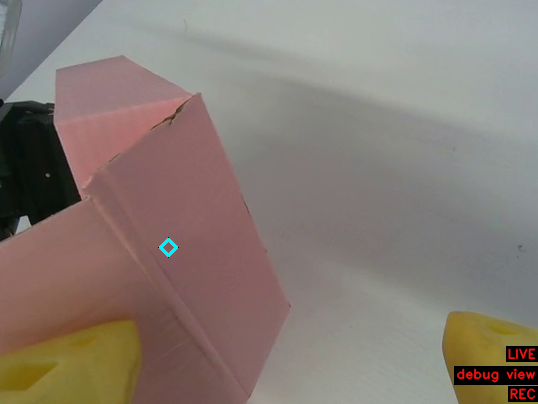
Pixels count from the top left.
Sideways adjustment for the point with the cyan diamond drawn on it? Left by 31 millimeters
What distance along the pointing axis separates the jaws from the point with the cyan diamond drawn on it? 11 millimeters
